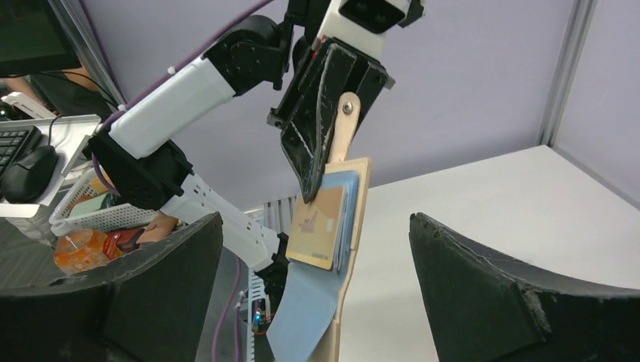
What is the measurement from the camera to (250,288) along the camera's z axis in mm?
696

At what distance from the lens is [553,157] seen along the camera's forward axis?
2.743ft

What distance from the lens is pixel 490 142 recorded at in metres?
0.90

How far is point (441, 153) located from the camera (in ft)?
2.95

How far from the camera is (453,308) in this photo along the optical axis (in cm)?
10.1

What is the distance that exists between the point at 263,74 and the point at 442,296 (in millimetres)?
293

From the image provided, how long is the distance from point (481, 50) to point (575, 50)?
0.22 m

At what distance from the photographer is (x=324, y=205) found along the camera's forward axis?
0.754 feet

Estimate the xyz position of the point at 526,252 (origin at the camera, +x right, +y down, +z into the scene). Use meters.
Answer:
(0.411, 0.138, 0.639)

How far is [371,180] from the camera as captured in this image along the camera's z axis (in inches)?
36.33

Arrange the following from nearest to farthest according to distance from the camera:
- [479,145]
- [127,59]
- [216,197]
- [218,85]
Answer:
[218,85] < [216,197] < [127,59] < [479,145]

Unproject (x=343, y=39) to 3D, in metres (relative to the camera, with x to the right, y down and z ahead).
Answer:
(0.020, -0.114, 0.259)

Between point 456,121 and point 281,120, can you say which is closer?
point 281,120

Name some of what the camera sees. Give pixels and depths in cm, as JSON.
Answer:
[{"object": "card holder", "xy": [361, 189], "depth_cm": 20.1}, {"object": "gold credit card", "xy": [315, 230], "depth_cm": 23.3}]

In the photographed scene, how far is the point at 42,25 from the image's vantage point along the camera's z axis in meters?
0.47

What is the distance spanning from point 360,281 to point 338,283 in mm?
484

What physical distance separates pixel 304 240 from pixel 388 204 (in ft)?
1.98

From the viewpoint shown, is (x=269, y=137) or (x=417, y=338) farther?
(x=269, y=137)
